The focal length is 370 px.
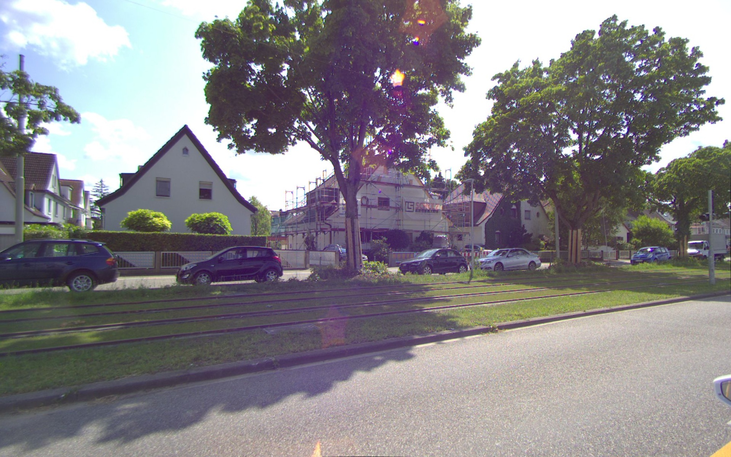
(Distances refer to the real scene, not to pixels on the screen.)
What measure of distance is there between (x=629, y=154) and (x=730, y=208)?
106ft

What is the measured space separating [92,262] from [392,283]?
979cm

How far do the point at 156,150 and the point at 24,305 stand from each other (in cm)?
1831

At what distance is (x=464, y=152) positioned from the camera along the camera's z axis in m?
27.8

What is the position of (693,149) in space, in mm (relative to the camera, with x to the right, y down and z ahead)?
(27604, -6665, 31797)

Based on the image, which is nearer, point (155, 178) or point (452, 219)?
point (155, 178)

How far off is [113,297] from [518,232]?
38.0 metres

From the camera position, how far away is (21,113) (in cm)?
1059

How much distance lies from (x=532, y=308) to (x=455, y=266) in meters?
11.8

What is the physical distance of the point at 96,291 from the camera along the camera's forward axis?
33.9ft

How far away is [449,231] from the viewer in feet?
123

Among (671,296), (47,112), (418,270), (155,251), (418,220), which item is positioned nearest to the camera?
(671,296)

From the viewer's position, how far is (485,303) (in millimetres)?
9132

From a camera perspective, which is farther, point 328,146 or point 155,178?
point 155,178

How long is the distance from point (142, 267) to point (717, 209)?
180 ft

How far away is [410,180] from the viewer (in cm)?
3544

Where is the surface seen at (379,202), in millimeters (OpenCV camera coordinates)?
(989, -2440, 32470)

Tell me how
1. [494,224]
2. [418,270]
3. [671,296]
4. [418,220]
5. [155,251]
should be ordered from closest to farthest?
[671,296] → [418,270] → [155,251] → [418,220] → [494,224]

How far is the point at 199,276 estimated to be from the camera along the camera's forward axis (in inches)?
531

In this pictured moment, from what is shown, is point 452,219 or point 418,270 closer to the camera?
point 418,270

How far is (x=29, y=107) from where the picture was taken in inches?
418

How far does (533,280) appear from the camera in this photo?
1489 centimetres

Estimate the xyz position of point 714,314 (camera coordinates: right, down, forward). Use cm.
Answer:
(701, 163, 760)
